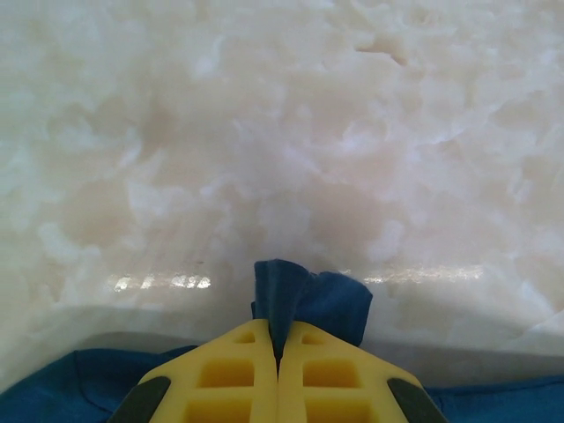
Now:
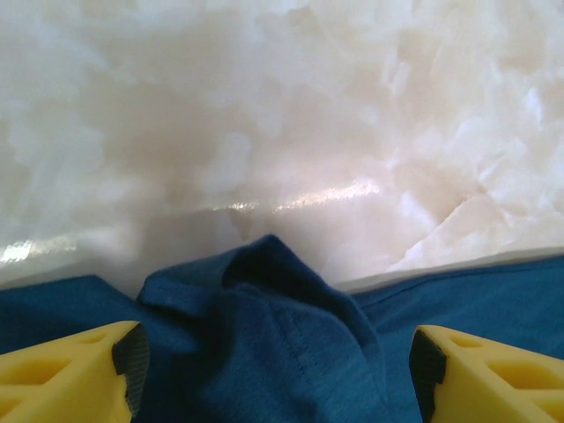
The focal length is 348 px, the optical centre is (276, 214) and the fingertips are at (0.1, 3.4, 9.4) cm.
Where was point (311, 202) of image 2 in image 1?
[444, 277]
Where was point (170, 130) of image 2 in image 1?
[351, 215]
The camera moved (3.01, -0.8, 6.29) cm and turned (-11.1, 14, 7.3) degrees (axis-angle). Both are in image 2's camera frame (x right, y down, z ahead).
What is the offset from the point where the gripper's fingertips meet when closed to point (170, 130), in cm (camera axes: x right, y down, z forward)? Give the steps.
Same point in image 1: (351, 215)
Lens distortion: small
With the camera's turn undone = (351, 215) rotated by (11.1, -14, -7.3) degrees = (261, 143)
Parallax in x = 261 − 170 = 91 px
Pixels from centre = 261 − 276 = -15 px
Depth = (focal length × move right − pixels from centre × move ahead) / parallax = (348 × 3.01 − (-15) × 6.29) / 91 = (1047.48 − (-94.35)) / 91 = 1141.83 / 91 = 12.5 cm
Right of the camera = (x − centre x) × depth / focal length = (170 − 276) × 12.5 / 348 = -3.8 cm
Down from the camera = (y − centre y) × depth / focal length = (130 − 214) × 12.5 / 348 = -3.0 cm
From the fingertips = (right, down, depth) − fingertips = (-3.8, -3.0, 12.5) − (0.1, 3.4, 9.4) = (-3.9, -6.4, 3.1) cm
Between the fingers? no
